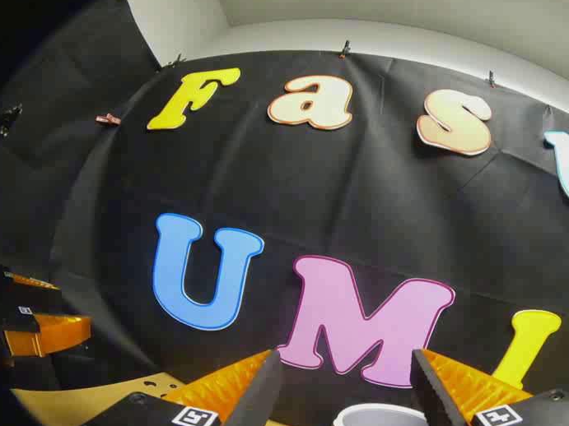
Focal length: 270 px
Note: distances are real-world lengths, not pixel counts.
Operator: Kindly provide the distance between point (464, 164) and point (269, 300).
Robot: around 22.8 inches
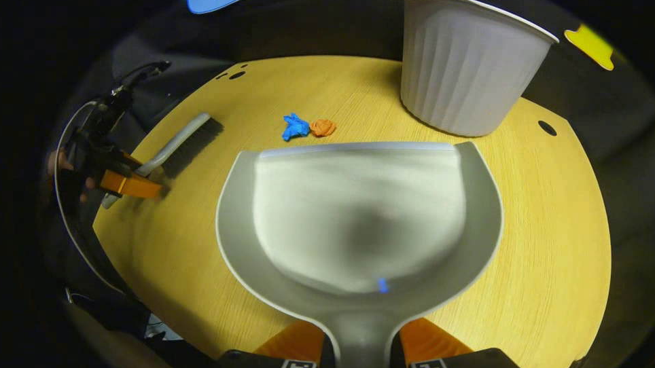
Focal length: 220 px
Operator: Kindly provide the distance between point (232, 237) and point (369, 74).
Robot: around 19.3 inches
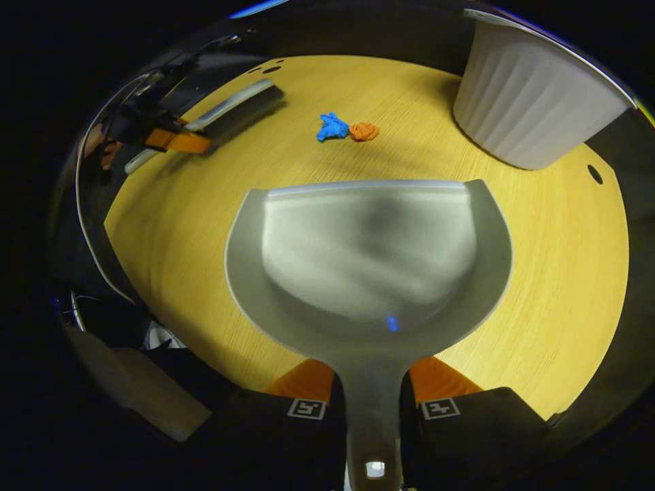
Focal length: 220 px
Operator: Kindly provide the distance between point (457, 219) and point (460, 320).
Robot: around 3.8 inches
